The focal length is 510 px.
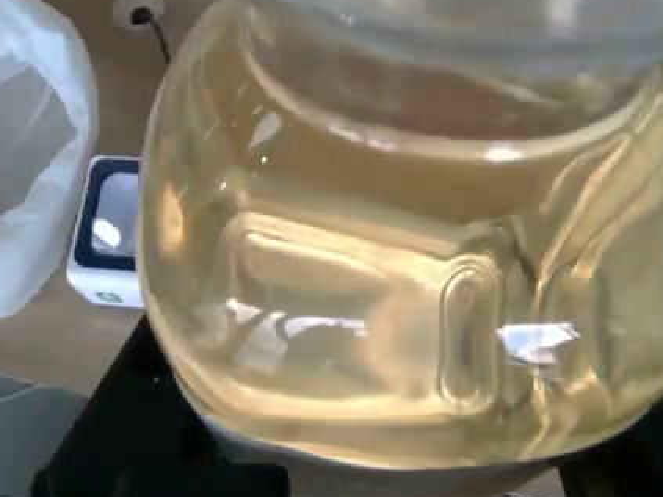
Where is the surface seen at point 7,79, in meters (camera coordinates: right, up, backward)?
(-0.340, 0.178, -0.524)

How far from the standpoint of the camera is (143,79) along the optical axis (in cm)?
52.6

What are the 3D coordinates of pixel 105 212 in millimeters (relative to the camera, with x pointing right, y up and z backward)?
(-182, 29, -409)

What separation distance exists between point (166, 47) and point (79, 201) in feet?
0.69

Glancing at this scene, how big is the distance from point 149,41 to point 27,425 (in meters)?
0.92

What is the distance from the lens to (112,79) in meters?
0.53

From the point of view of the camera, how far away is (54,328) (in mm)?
435

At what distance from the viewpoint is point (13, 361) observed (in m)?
0.43

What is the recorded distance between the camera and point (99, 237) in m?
0.40

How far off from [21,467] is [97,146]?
2.918ft

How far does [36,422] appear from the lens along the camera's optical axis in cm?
107.8

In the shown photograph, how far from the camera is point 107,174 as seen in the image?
1.368 ft

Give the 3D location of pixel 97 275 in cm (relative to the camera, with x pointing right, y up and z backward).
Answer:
(-18.3, -2.1, -39.7)

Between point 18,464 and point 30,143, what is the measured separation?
0.86 metres

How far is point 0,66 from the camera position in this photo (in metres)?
0.52

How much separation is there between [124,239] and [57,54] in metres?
0.18

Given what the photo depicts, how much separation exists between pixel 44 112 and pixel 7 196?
0.320 ft

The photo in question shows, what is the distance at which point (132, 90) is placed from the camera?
0.52m
